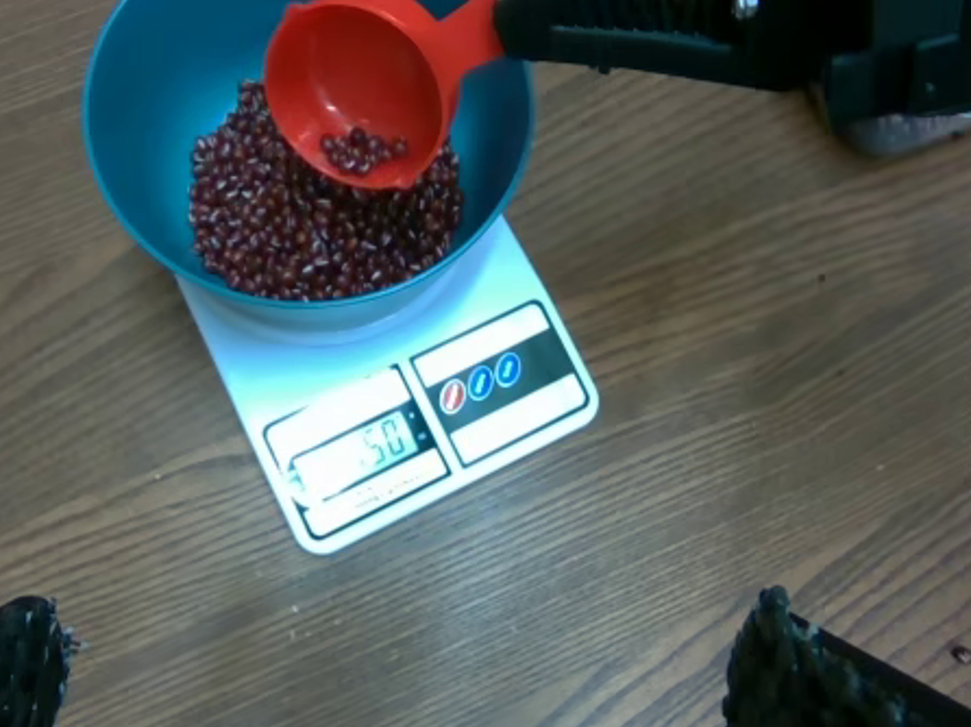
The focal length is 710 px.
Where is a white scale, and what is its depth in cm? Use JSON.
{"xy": [395, 408], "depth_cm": 31.8}
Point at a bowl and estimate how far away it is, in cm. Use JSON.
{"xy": [181, 46], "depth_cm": 29.6}
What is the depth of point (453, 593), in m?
0.319
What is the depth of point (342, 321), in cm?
29.0
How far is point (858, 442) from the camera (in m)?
0.342
